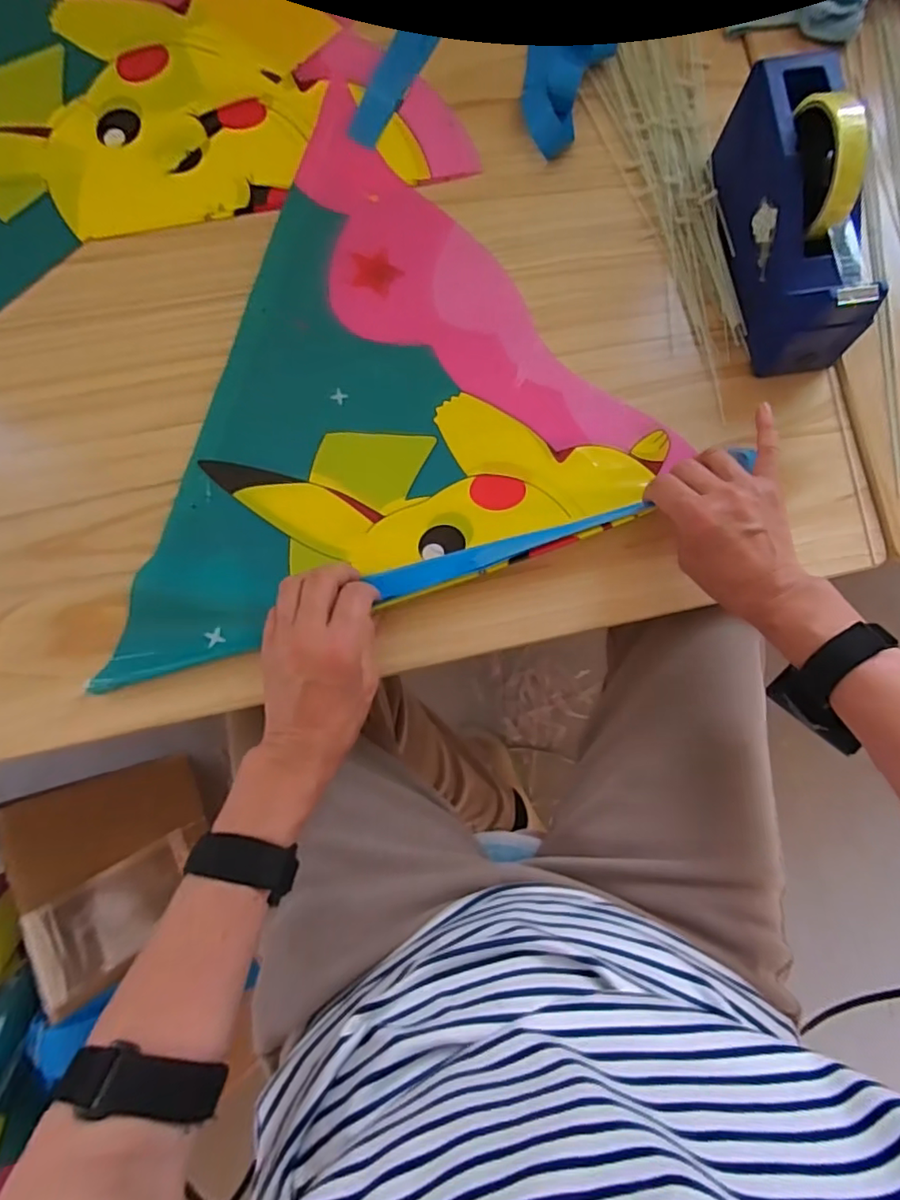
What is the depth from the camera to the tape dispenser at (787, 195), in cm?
44.7
